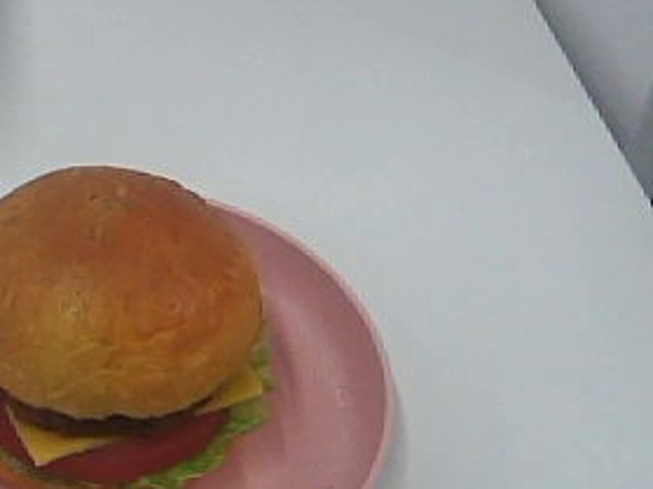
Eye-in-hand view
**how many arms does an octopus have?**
an octopus has eight arms.

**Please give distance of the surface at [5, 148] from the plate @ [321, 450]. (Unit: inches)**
~9.2 inches

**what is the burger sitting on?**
the burger is sitting on a pink plate.

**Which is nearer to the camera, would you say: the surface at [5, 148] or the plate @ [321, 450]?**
the plate @ [321, 450]

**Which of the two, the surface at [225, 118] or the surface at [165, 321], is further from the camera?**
the surface at [225, 118]

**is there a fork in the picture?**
no, there's no fork in view.

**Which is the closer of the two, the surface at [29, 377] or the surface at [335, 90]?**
the surface at [29, 377]

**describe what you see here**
a burger with cheese, tomato and lettuce sits on a pink plate on a white table, partly cut off at the edge of the picture.

